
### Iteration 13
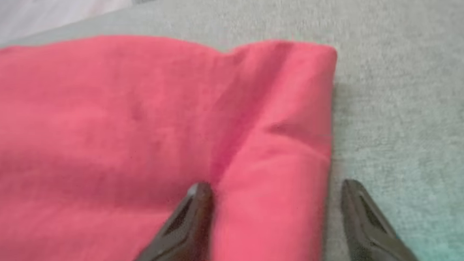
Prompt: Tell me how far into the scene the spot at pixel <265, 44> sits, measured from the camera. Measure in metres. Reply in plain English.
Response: Along the camera's viewing axis, the spot at pixel <265, 44> is 0.120 m out.


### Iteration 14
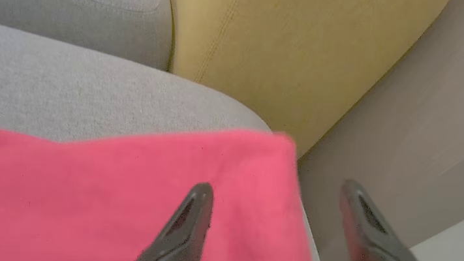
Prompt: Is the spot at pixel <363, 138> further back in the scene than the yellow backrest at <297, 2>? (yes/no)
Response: yes


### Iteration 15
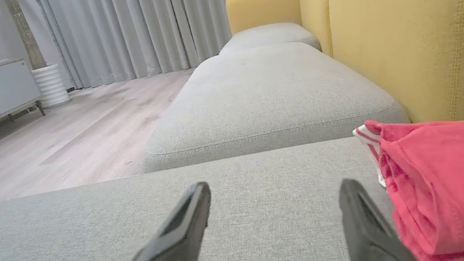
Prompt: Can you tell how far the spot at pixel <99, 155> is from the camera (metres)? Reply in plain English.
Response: The range from the camera to the spot at pixel <99, 155> is 1.714 m.


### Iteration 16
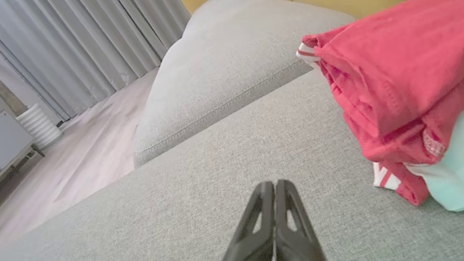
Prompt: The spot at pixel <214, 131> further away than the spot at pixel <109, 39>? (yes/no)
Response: no

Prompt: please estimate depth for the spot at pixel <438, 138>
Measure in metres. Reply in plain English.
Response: The spot at pixel <438, 138> appears at a camera distance of 0.148 m.

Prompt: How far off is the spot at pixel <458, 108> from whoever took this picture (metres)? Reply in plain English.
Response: The range from the camera to the spot at pixel <458, 108> is 0.153 m.

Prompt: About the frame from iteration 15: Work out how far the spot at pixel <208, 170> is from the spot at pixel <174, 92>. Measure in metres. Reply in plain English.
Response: In the real scene, the spot at pixel <208, 170> and the spot at pixel <174, 92> are separated by 2.386 m, point to point.


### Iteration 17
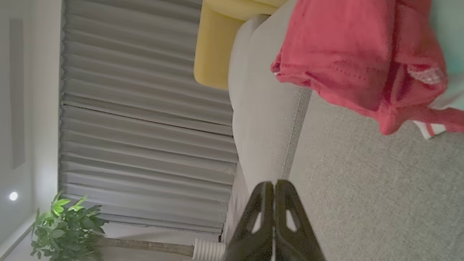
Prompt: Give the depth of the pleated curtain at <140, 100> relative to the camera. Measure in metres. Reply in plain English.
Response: The camera depth at the pleated curtain at <140, 100> is 3.761 m.

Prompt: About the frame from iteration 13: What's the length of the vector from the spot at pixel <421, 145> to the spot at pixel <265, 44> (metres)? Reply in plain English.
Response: The Euclidean distance from the spot at pixel <421, 145> to the spot at pixel <265, 44> measures 0.064 m.

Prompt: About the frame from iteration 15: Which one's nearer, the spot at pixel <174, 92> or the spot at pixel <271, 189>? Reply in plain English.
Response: Measured from the camera, the closer of the spot at pixel <174, 92> and the spot at pixel <271, 189> is the spot at pixel <271, 189>.

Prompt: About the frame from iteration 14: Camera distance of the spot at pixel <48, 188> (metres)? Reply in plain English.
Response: In camera coordinates, the spot at pixel <48, 188> has a depth of 0.197 m.

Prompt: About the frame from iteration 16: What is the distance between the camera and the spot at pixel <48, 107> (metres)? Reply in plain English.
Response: The picture puts the spot at pixel <48, 107> at a depth of 3.890 m.

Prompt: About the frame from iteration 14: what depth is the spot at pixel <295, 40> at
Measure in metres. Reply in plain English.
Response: The camera is separated from the spot at pixel <295, 40> by 0.432 m.

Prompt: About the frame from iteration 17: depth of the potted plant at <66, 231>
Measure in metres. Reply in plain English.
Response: From where the picture was taken, the potted plant at <66, 231> is about 3.169 m away.

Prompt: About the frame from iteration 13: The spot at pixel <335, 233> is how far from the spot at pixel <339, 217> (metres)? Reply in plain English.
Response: From the spot at pixel <339, 217> to the spot at pixel <335, 233> it is 0.005 m.

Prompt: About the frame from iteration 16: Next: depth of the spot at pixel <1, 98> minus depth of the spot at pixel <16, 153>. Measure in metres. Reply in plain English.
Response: The depth of the spot at pixel <1, 98> exceeds that of the spot at pixel <16, 153> by 0.538 m.

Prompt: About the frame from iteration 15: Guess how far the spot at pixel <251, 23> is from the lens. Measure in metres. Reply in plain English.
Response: From the lens, the spot at pixel <251, 23> is about 2.787 m away.

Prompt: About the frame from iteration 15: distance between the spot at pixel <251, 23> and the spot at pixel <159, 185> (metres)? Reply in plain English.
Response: Between the spot at pixel <251, 23> and the spot at pixel <159, 185>, the distance is 2.579 m.

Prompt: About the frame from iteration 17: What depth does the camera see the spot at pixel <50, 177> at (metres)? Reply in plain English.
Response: By my estimate, the spot at pixel <50, 177> is 3.936 m from the camera.

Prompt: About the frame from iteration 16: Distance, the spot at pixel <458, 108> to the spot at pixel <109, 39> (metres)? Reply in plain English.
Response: In the real scene, the spot at pixel <458, 108> and the spot at pixel <109, 39> are separated by 3.853 m, point to point.

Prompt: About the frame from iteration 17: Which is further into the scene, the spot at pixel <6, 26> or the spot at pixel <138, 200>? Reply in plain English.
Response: Between the spot at pixel <6, 26> and the spot at pixel <138, 200>, the one lying at greater depth is the spot at pixel <138, 200>.

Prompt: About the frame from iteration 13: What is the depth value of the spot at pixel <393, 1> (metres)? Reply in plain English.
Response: The depth of the spot at pixel <393, 1> is 0.157 m.

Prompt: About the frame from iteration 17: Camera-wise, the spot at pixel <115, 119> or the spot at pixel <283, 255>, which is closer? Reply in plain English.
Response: Measured from the camera, the closer of the spot at pixel <115, 119> and the spot at pixel <283, 255> is the spot at pixel <283, 255>.

